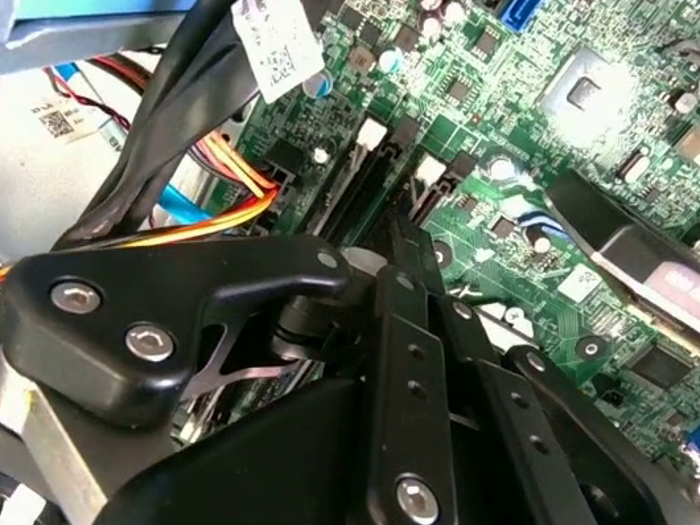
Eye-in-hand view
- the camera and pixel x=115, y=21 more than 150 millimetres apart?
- no
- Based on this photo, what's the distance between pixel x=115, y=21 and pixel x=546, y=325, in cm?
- 17.3 centimetres
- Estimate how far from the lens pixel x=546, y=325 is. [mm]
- 201 millimetres
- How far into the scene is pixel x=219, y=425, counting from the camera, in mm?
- 221 millimetres
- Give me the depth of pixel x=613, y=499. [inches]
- 3.7 inches
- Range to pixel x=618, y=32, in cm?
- 15.3 centimetres
